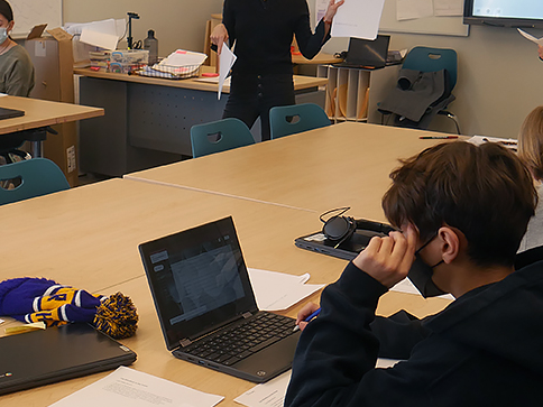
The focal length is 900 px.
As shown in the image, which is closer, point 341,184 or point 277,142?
point 341,184

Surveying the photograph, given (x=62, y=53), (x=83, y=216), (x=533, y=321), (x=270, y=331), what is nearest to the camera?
(x=533, y=321)

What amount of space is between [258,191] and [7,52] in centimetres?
275

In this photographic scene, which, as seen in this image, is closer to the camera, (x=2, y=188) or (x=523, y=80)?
(x=2, y=188)

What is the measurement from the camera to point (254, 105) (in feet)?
16.0

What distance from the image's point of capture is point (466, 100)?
716cm

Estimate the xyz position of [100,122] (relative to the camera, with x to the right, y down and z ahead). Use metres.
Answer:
(-1.20, -0.57, 6.26)

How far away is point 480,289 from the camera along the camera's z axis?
4.26 ft

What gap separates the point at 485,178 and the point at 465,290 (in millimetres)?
183

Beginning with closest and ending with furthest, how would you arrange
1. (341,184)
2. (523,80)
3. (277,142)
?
1. (341,184)
2. (277,142)
3. (523,80)

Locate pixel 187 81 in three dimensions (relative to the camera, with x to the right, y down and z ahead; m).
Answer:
(-0.53, -0.77, 5.67)

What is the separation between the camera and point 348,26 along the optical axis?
4.82 meters

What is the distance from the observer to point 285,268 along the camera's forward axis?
2218 millimetres

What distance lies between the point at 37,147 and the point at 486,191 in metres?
3.76

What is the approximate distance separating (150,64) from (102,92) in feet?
1.31

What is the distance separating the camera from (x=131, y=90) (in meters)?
6.07

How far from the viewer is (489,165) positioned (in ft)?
4.63

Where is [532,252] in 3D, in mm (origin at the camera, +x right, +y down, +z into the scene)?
(395, 76, 1426)

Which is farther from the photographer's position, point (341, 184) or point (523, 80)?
point (523, 80)

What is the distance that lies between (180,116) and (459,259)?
15.1 feet

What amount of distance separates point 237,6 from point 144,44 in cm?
167

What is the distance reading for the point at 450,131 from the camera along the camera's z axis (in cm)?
732

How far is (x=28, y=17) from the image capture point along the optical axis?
6195mm
